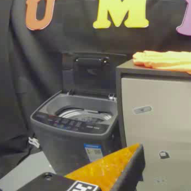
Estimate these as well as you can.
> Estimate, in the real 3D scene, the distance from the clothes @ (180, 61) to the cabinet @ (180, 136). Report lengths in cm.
Approximately 25.3 cm
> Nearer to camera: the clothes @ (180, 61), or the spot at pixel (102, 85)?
The clothes @ (180, 61)
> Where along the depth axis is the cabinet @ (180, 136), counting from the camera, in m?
Approximately 0.462 m
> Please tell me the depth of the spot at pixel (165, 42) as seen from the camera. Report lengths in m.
Approximately 0.963 m
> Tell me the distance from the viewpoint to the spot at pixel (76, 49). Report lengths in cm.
Approximately 118.4 cm
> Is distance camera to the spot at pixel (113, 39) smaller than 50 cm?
No
